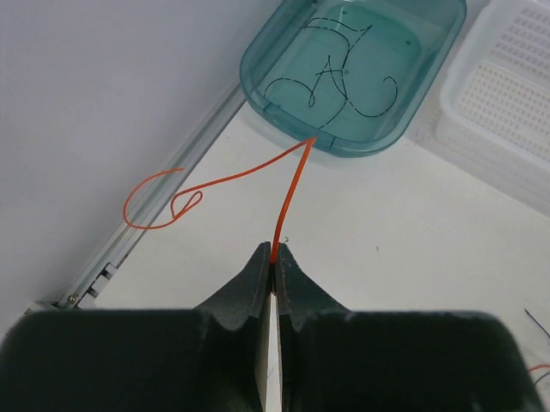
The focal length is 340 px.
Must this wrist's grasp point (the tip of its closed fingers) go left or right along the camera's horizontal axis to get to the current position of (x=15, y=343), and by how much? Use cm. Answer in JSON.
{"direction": "left", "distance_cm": 2.4}

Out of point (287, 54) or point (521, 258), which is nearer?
point (521, 258)

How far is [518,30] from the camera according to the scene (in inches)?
20.71

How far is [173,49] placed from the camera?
16.26 inches

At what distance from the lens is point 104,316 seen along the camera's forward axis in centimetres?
3.4

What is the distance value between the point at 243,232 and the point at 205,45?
0.27 metres

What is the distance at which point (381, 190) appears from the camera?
0.51 m

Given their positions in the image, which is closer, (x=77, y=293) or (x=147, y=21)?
(x=147, y=21)

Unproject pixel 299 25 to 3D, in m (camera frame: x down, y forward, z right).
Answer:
(-0.323, 0.581, 0.039)

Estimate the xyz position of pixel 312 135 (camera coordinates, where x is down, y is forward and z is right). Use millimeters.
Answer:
(-100, 444, 46)

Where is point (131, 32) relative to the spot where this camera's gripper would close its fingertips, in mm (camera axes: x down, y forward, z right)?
(-202, 194, -149)

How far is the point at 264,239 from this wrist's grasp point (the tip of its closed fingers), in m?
0.33

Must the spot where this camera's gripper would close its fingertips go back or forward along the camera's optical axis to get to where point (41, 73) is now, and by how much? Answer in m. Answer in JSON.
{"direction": "forward", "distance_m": 0.136}

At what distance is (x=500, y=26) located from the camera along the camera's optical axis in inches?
20.65

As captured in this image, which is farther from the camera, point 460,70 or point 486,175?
point 486,175

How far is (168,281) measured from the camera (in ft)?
1.51

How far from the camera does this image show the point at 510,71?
0.56 m

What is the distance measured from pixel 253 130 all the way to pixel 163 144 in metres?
0.14

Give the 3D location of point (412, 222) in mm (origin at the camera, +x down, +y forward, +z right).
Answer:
(17, 492, 197)

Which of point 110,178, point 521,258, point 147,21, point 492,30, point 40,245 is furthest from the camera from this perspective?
point 492,30

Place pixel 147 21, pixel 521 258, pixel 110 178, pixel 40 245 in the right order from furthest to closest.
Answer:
pixel 521 258 > pixel 110 178 > pixel 40 245 > pixel 147 21

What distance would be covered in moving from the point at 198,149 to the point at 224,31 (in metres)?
0.18

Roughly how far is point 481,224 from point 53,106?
1.822 ft

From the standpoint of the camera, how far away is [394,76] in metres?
0.56

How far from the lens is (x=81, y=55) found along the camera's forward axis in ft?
1.01

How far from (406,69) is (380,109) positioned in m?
0.09

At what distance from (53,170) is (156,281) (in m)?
0.19
